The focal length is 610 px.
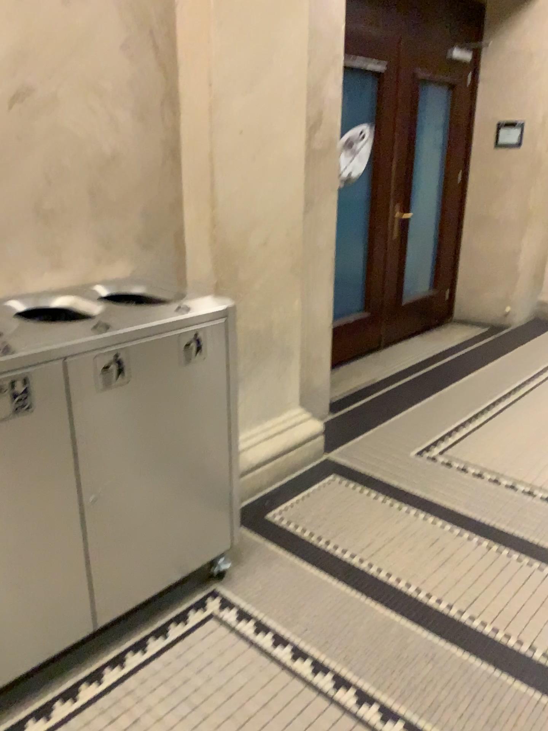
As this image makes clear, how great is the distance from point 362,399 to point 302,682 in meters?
2.21

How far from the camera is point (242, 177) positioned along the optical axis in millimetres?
2377

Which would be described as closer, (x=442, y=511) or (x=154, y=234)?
(x=154, y=234)

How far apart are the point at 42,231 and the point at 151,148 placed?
0.53m

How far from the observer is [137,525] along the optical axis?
1.81 m

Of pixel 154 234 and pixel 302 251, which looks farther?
pixel 302 251

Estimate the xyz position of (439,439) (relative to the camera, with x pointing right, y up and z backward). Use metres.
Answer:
(0.88, -0.41, -3.28)

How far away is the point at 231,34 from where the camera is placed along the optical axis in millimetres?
2178

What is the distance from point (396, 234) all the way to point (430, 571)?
302 cm

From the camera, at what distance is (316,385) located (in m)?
3.41

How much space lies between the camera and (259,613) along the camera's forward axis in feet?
6.63

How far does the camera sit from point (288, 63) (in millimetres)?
2430

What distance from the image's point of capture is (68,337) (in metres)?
1.58

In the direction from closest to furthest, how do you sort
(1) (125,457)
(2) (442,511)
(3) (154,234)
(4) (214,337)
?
(1) (125,457) → (4) (214,337) → (3) (154,234) → (2) (442,511)

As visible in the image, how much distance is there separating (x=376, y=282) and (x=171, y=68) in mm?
2668

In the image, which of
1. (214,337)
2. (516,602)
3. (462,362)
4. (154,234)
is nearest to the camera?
(214,337)

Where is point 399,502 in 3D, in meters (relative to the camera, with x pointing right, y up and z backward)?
(0.55, -0.61, -2.69)

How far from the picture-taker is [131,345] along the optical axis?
5.40ft

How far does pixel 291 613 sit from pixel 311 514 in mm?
612

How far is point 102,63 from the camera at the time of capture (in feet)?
6.66

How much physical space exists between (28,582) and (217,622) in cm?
66

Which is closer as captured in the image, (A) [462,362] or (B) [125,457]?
(B) [125,457]

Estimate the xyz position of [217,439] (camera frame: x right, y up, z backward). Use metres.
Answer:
(-0.19, -0.25, -2.00)
